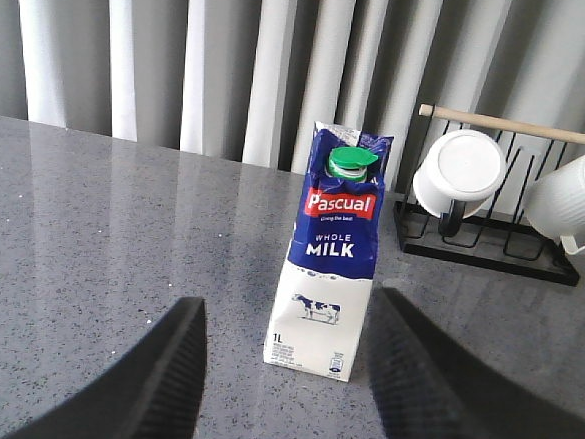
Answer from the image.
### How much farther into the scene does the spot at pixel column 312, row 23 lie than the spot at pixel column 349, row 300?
Approximately 0.333 m

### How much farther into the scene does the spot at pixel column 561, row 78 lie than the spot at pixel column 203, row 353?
Approximately 0.530 m

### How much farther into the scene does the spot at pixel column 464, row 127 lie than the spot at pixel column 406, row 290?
Approximately 0.094 m

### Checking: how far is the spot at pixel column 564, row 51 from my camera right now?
Approximately 0.627 m

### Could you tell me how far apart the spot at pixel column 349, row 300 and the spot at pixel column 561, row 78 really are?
Approximately 0.476 m

